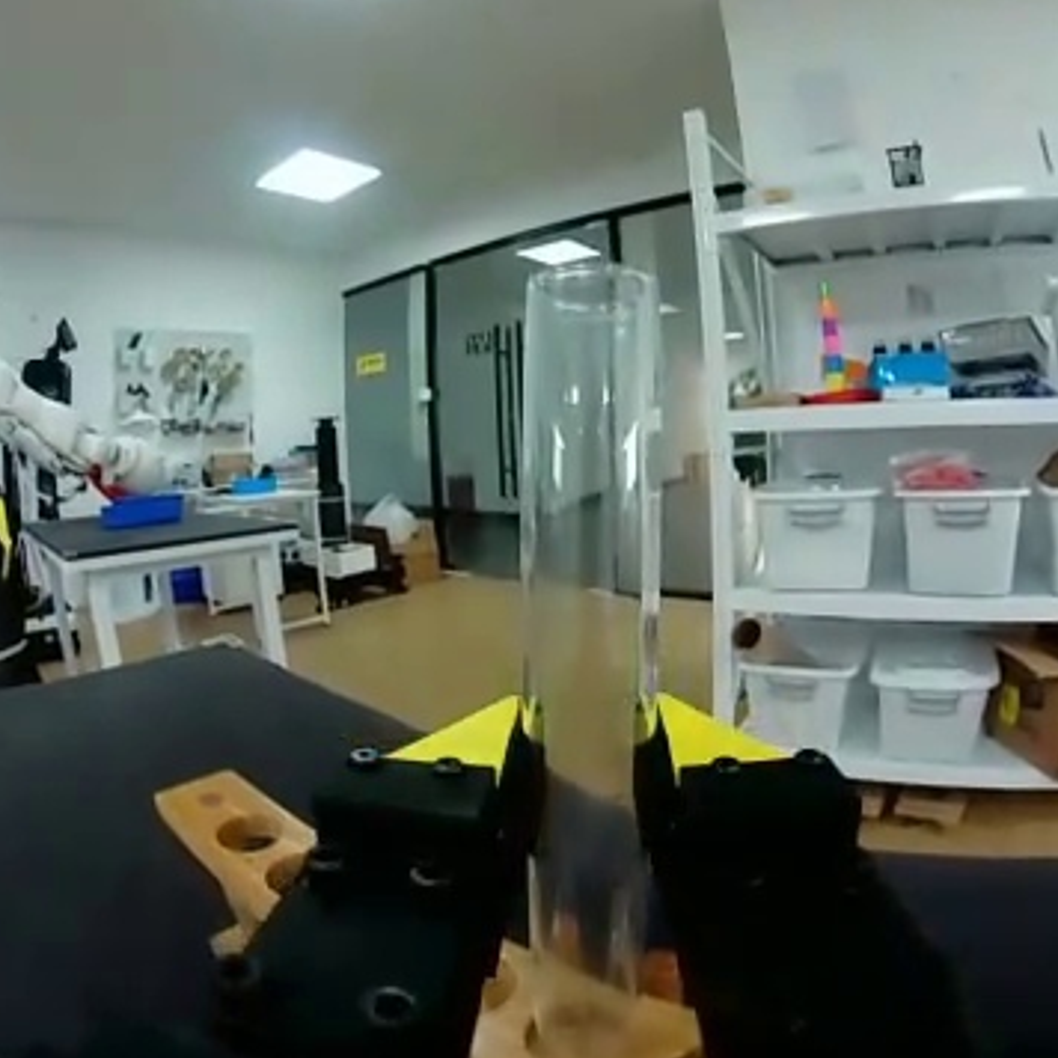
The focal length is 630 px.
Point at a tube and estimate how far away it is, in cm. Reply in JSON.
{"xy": [592, 364], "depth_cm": 9.8}
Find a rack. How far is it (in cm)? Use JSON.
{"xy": [1047, 221], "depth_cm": 119.4}
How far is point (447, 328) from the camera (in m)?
4.25
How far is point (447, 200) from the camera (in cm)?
412.9
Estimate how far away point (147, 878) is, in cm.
19.4
